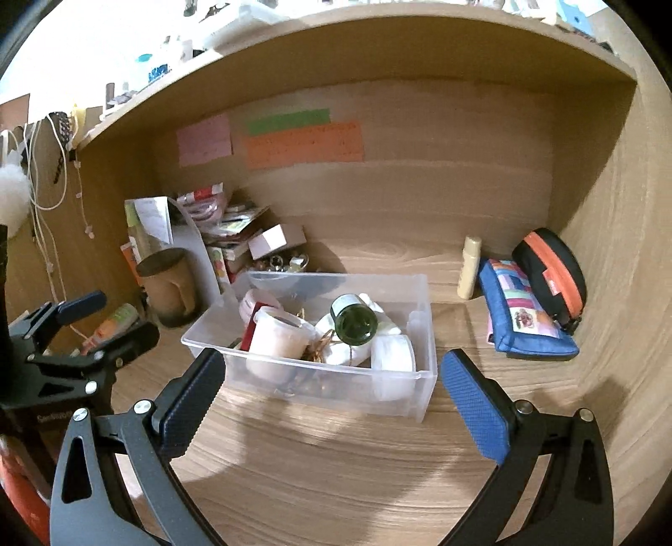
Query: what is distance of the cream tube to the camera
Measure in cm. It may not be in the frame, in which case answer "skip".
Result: approximately 35 centimeters
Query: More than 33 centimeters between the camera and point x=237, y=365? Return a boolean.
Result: false
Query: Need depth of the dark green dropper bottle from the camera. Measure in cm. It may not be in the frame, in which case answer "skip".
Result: approximately 24 centimeters
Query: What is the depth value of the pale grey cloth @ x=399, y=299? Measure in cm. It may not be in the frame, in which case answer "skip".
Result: skip
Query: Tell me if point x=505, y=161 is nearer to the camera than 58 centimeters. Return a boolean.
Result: true
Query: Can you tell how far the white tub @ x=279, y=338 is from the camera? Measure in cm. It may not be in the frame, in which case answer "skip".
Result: approximately 24 centimeters
